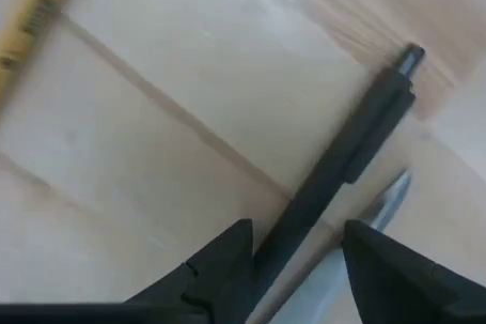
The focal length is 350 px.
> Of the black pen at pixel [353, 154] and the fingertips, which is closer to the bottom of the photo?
the fingertips
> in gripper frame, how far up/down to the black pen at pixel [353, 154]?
up by 2.3 cm
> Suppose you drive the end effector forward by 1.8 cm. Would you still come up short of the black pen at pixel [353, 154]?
no
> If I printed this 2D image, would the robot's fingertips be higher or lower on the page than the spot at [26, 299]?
higher
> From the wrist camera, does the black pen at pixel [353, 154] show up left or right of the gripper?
right
